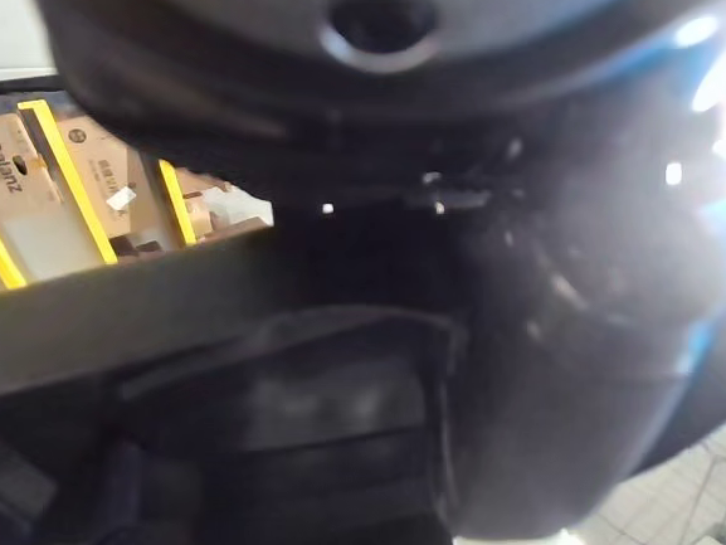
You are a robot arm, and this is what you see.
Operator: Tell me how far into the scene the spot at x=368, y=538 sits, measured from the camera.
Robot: 8.0 cm.
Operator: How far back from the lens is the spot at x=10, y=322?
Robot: 7.8 cm, roughly.
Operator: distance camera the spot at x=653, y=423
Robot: Its depth is about 6.2 cm.
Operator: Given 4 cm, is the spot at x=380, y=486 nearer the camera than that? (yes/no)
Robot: no
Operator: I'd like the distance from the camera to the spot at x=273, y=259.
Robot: Somewhere near 7.2 cm.
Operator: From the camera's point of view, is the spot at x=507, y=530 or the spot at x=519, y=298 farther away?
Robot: My answer is the spot at x=507, y=530.
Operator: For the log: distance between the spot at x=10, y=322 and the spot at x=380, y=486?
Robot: Straight line: 8.5 cm.
